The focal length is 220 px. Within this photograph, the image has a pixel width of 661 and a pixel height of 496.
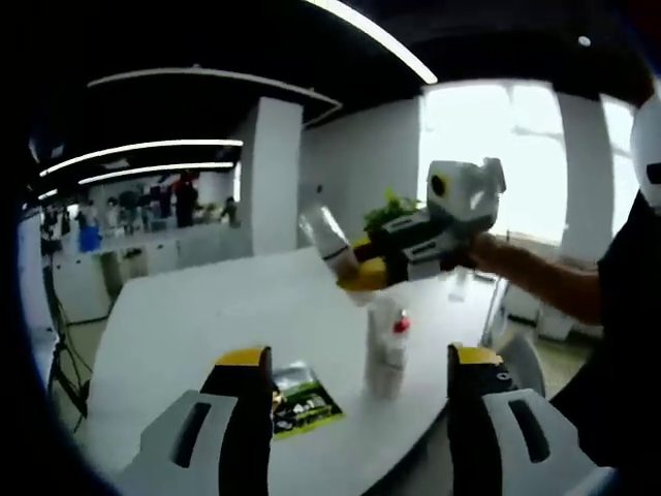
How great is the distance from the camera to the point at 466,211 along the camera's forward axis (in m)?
0.187

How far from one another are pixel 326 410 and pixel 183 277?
881 mm

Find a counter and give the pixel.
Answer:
[155, 253]

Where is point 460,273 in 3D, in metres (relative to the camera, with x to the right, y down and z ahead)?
(0.541, 0.097, 1.007)

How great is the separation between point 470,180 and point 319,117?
367.1 cm

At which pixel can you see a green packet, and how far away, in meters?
(302,401), 0.302 meters

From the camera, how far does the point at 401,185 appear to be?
248.9cm

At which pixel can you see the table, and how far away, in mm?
(207,310), 554 mm

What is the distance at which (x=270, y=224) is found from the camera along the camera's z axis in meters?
2.800

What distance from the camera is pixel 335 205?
316.7cm

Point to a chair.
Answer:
[522, 363]

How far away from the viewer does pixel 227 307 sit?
1.935ft

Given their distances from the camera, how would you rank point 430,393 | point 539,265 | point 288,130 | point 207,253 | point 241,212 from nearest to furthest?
point 539,265
point 430,393
point 207,253
point 288,130
point 241,212

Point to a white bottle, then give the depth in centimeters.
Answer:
(384, 357), 31.0 centimeters

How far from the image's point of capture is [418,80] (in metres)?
1.997

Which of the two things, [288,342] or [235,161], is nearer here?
[288,342]

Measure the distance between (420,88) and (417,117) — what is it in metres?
0.431

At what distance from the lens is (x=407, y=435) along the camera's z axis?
0.237m

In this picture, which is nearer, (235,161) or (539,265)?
(539,265)

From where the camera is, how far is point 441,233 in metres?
0.230

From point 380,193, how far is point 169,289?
2.480m

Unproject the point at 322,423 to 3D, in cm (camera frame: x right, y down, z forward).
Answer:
(-4.6, 26.0, 26.2)
